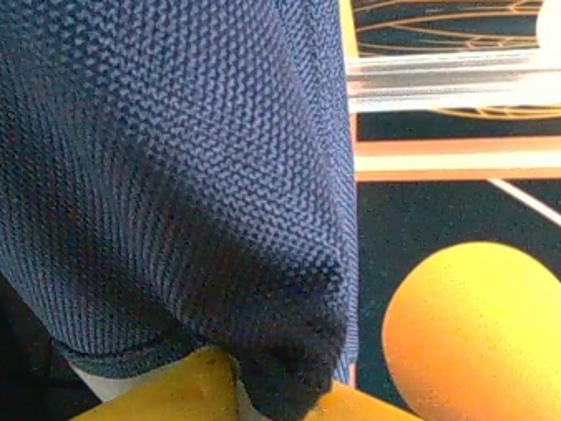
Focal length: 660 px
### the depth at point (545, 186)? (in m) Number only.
0.64

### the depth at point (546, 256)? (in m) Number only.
0.63

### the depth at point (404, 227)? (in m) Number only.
0.65

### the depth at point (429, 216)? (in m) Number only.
0.65

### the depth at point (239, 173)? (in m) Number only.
0.07

